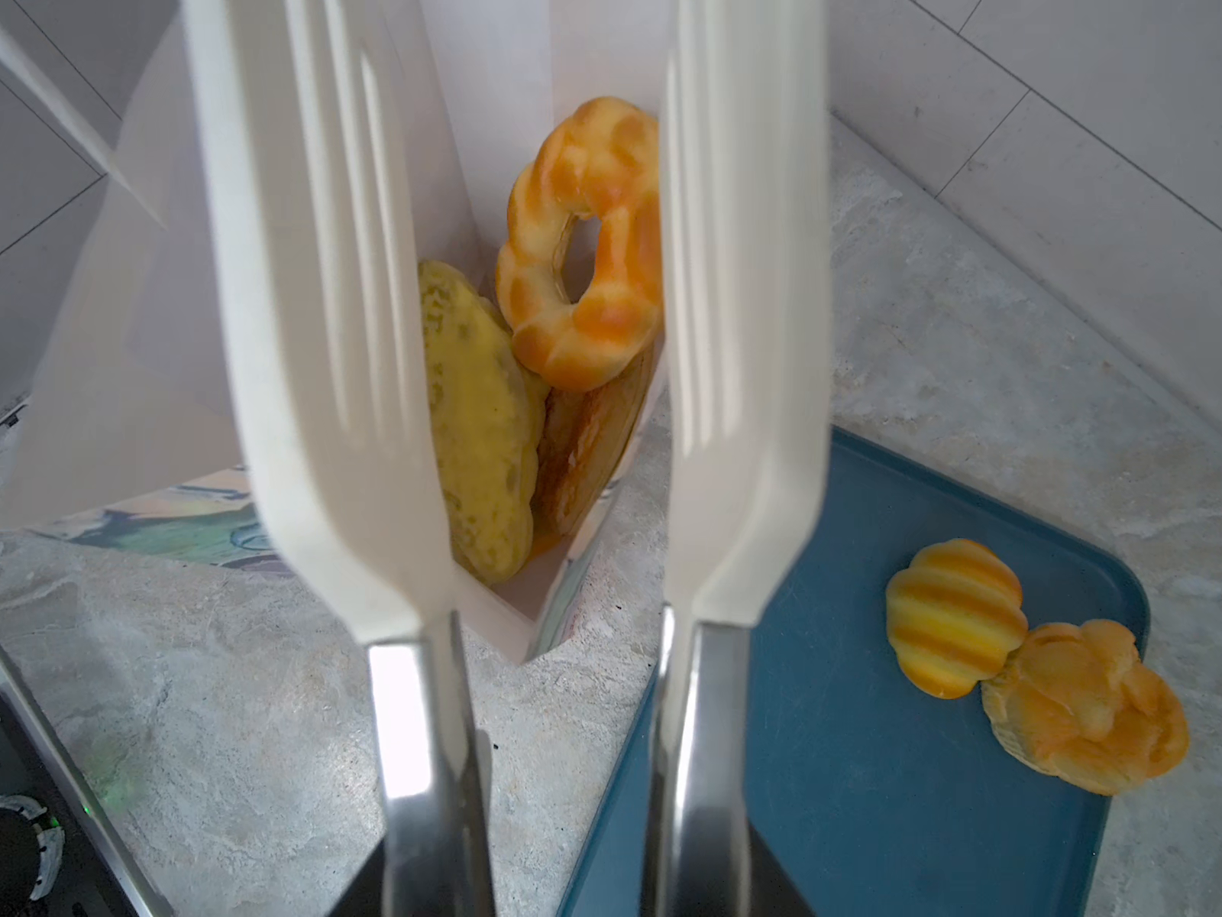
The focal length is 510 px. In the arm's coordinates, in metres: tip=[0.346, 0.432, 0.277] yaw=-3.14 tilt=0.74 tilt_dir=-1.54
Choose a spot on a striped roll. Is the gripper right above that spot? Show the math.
Striped roll: at (953, 617)
Going straight down, the gripper lands at: (563, 688)
Offset right in the image ≈ 0.226 m
Offset up in the image ≈ 0.039 m
Image right, in the arm's axes = (cos(yaw), sin(yaw)) = (cos(-3.14), sin(-3.14)) = (-1.000, -0.002)
Image up, in the arm's axes = (-sin(yaw), cos(yaw)) = (0.002, -1.000)
Move = offset right × image right + offset up × image up = 0.226 × (-1.000, -0.002) + 0.039 × (0.002, -1.000) = (-0.226, -0.039) m
Target = tip + move = (0.346, 0.432) + (-0.226, -0.039) = (0.120, 0.393) m
Length of the move = √((-0.226)² + (-0.039)²) = 0.229 m
Lined up (within 0.02 m)? 0.229 ≥ 0.02, so no
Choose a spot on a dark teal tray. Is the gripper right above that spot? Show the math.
Dark teal tray: at (842, 754)
Going straight down, the gripper lands at: (563, 688)
Offset right in the image ≈ 0.175 m
Offset up in the image ≈ -0.037 m
Image right, in the arm's axes = (cos(yaw), sin(yaw)) = (cos(-3.14), sin(-3.14)) = (-1.000, -0.002)
Image up, in the arm's axes = (-sin(yaw), cos(yaw)) = (0.002, -1.000)
Move = offset right × image right + offset up × image up = 0.175 × (-1.000, -0.002) + (-0.037) × (0.002, -1.000) = (-0.175, 0.037) m
Target = tip + move = (0.346, 0.432) + (-0.175, 0.037) = (0.171, 0.469) m
Length of the move = √((-0.175)² + 0.037²) = 0.179 m
Lined up (within 0.02 m)? 0.179 ≥ 0.02, so no
